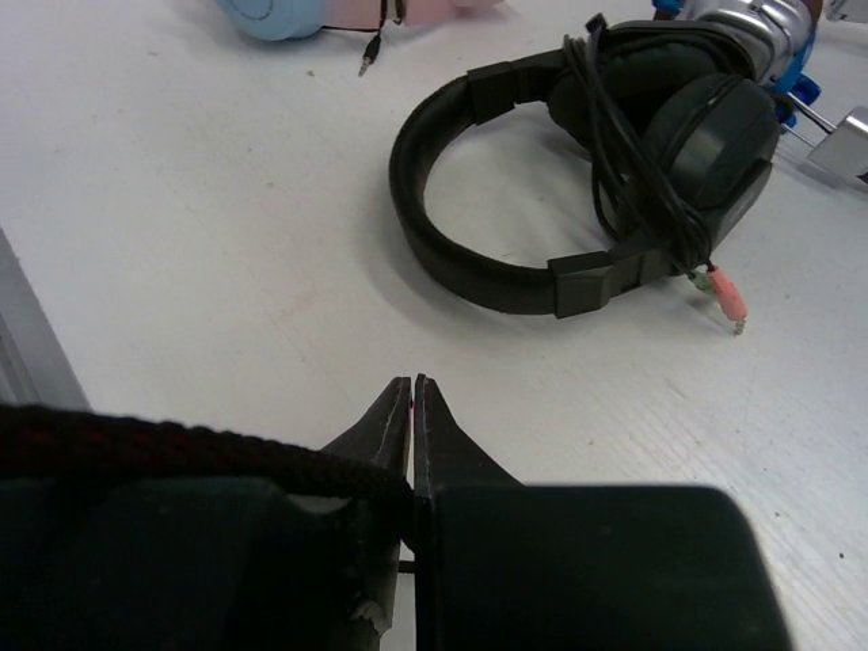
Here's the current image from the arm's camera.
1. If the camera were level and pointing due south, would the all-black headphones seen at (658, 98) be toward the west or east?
west
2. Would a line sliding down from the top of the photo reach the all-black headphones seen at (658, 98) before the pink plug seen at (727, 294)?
yes
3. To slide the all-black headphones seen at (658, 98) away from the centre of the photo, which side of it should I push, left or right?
left
